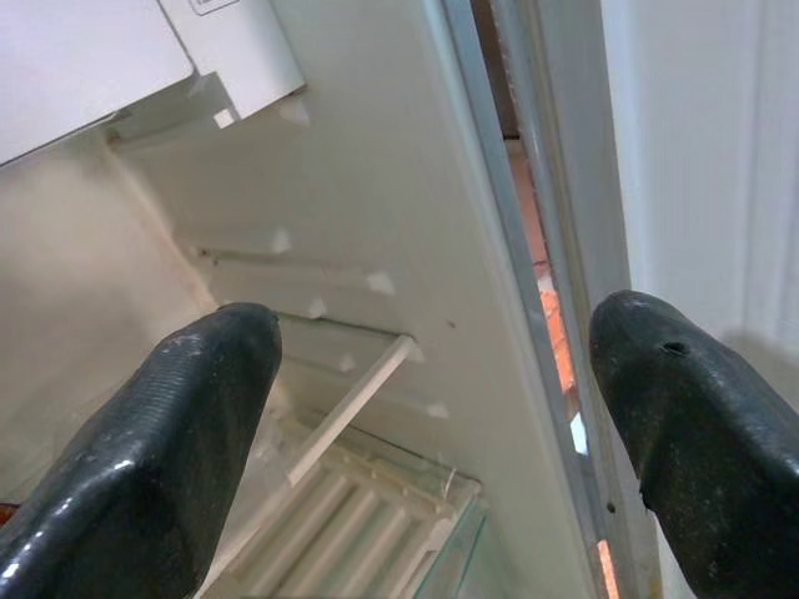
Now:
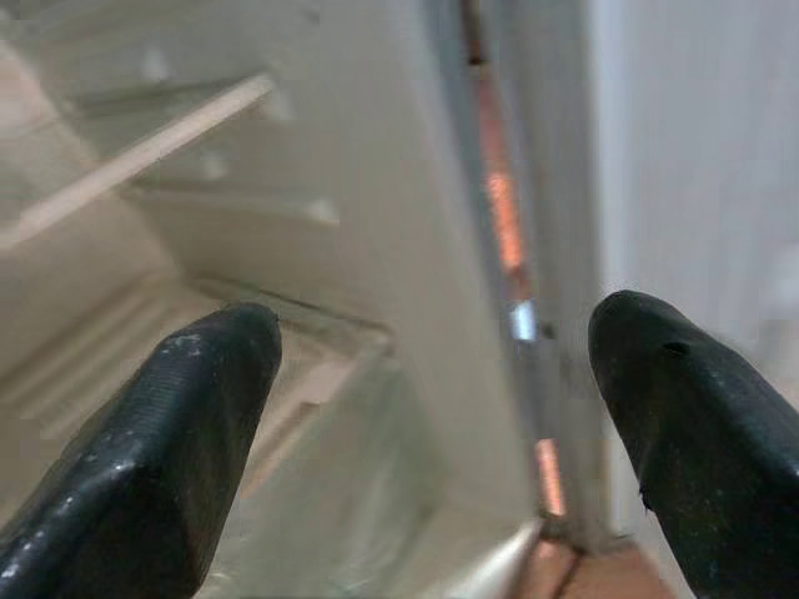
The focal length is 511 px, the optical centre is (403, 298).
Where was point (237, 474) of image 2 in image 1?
on the gripper
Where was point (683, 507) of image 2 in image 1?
on the gripper
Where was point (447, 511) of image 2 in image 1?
out of view
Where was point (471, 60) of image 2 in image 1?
hidden
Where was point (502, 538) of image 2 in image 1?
out of view
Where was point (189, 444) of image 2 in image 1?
on the gripper
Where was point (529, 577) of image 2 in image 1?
out of view
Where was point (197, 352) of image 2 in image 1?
on the gripper
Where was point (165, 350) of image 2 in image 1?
on the gripper
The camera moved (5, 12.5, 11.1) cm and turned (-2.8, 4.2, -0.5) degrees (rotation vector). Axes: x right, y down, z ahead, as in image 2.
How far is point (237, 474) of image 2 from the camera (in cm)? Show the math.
Same point in image 1: it moves with the camera, so can't triangulate
Estimated depth ≈ 8.2 cm
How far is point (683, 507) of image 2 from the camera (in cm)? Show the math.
Same point in image 1: it moves with the camera, so can't triangulate
Estimated depth ≈ 7.1 cm
